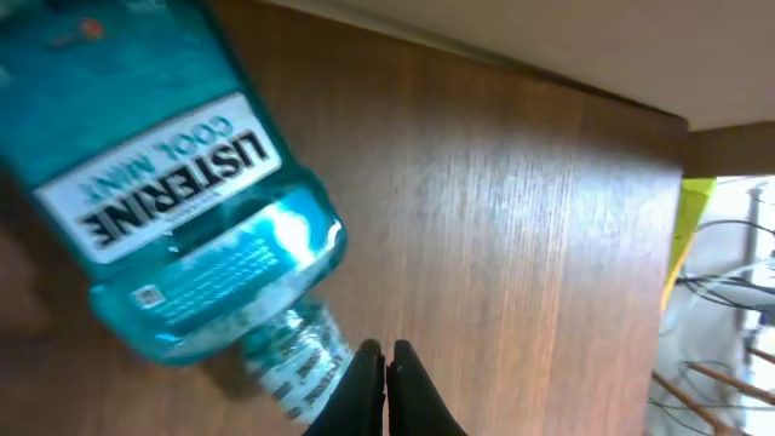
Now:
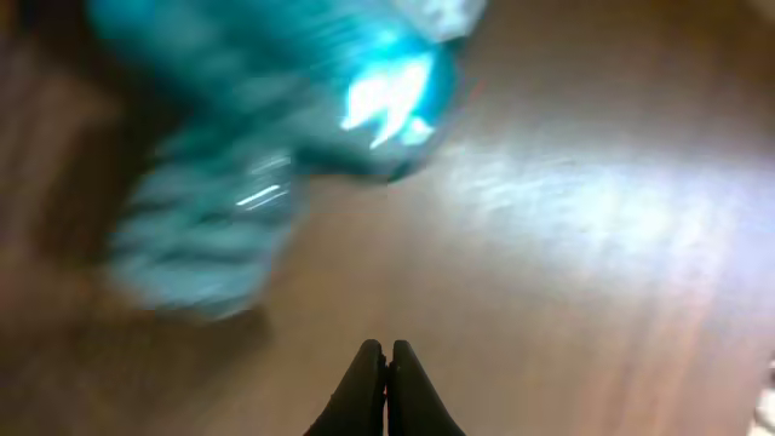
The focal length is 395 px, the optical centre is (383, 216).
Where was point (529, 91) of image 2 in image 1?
hidden
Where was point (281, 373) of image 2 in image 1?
out of view
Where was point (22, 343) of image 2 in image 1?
out of view
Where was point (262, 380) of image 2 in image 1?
out of view
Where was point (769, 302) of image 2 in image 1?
[629, 322]
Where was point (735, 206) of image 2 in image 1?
[561, 250]
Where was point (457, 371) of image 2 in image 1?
out of view
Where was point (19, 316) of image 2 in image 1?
out of view
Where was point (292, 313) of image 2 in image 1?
out of view
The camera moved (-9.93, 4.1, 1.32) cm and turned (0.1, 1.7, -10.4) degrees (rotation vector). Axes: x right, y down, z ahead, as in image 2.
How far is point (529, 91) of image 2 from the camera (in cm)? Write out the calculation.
In image 1: hidden, so can't triangulate
Estimated depth ≈ 14.4 cm
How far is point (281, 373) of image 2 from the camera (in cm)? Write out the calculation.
In image 1: out of view, so can't triangulate
Estimated depth ≈ 12.2 cm
